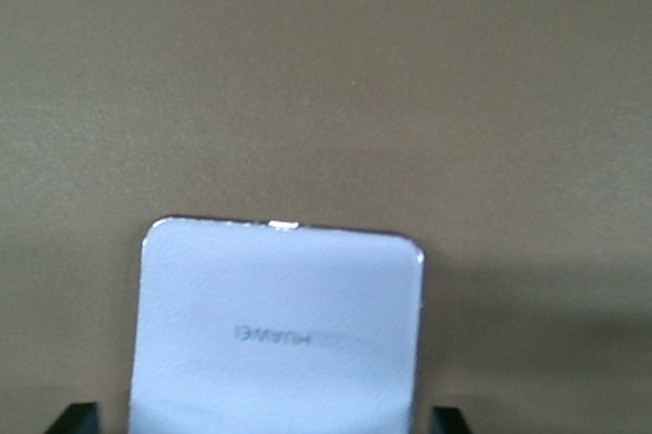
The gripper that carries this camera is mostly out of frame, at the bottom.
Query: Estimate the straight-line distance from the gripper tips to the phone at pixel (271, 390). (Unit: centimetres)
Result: 2 cm
